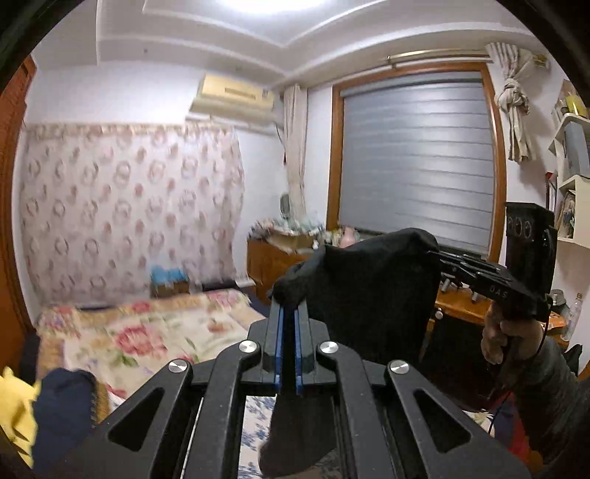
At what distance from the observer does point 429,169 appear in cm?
129.0

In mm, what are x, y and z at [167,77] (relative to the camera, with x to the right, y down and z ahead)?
(-1053, -1487, 1357)

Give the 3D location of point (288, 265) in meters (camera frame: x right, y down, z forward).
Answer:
(-0.002, 0.127, 1.789)

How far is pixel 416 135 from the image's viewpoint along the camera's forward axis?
1313 millimetres

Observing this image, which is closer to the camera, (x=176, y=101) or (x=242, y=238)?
(x=176, y=101)

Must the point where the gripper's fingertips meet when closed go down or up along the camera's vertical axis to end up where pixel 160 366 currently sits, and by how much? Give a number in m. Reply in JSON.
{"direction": "down", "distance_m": 0.425}

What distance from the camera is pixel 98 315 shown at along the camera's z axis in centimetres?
89.8

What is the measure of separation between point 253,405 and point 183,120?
6.662 feet

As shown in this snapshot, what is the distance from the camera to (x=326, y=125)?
6.065ft

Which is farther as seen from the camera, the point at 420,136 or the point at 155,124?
the point at 155,124

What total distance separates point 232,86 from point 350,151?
3.907 feet

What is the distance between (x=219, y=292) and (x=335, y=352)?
1.480 m

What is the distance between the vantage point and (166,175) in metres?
1.625

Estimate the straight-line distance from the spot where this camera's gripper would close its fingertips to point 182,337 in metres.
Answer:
1.017

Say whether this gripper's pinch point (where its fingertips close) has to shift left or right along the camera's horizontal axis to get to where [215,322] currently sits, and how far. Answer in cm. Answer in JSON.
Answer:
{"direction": "left", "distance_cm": 38.5}

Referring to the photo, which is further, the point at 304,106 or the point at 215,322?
the point at 304,106

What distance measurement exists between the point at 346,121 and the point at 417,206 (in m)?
0.986

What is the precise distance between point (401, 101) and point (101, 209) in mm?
2474

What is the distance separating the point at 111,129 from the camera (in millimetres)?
1210

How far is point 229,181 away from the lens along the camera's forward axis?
197.8 centimetres

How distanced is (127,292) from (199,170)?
122.1 centimetres

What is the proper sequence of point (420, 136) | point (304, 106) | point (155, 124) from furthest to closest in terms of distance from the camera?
point (304, 106) > point (155, 124) > point (420, 136)

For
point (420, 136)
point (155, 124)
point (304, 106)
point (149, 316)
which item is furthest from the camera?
point (304, 106)

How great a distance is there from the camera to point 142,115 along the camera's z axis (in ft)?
4.404

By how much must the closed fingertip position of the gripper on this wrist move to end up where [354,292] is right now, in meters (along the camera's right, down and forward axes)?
(0.044, -0.006, 0.015)

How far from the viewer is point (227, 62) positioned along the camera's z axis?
146.0 cm

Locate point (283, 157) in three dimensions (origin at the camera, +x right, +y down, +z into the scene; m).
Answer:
(-0.057, -0.973, 2.306)
